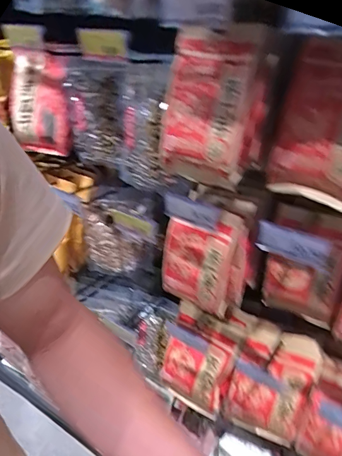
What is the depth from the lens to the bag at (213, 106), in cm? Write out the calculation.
Edge pixels: (234, 24), (203, 183)
Real span across the view ≈ 24.2 cm
Span in the image = √((234 − 203)² + (183 − 24)²) = 162 px
Focal length ≈ 360 px
Distance = focal length × real span ÷ span in the image = 360 × 24.2 ÷ 162 = 53.8 cm
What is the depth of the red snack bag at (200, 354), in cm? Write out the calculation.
Edge pixels: (165, 328), (232, 368)
Real span across the view ≈ 19.0 cm
Span in the image = √((232 − 165)² + (368 − 328)²) = 78 px
Distance = focal length × real span ÷ span in the image = 360 × 19.0 ÷ 78 = 87.7 cm
